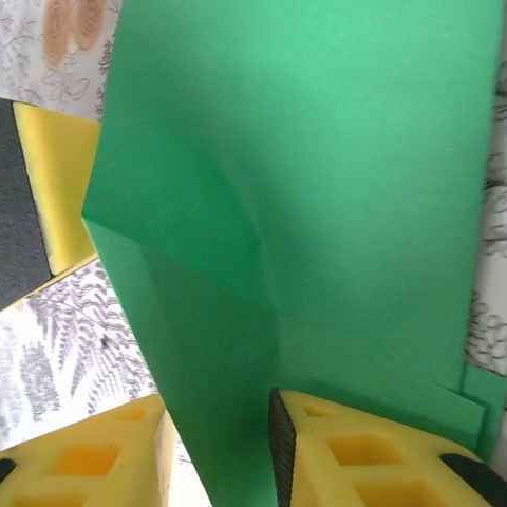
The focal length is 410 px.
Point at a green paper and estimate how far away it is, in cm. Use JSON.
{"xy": [281, 213], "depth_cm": 9.1}
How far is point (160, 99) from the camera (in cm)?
9.4
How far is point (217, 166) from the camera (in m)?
0.095
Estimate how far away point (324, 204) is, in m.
0.083
